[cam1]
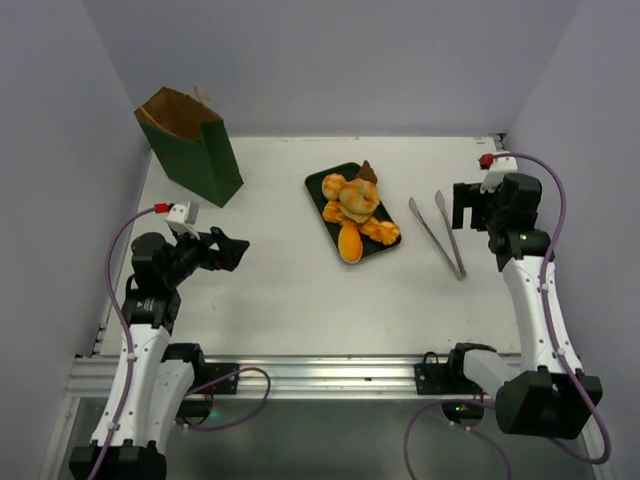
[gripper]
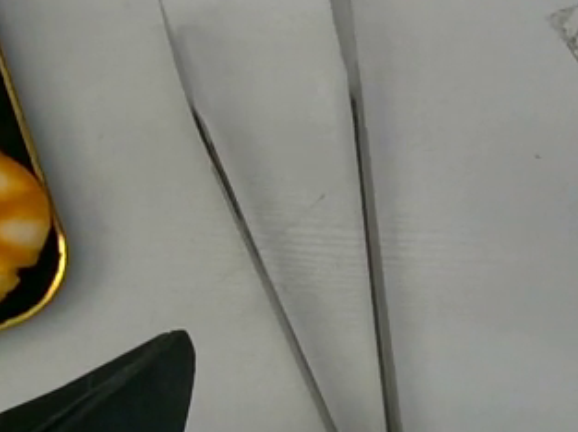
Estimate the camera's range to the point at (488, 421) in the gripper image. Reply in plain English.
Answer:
Around 13.6 inches.
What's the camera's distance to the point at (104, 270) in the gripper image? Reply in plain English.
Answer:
Somewhere near 14.4 inches.
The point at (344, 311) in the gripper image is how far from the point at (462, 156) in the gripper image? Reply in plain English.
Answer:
That's roughly 4.0 inches.
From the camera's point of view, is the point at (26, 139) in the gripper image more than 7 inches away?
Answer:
Yep.
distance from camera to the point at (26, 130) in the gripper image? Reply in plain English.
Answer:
About 13.9 inches.
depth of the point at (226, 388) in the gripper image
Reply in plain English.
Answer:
About 13.9 inches from the camera.
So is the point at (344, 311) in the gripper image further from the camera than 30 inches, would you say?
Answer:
Nope.
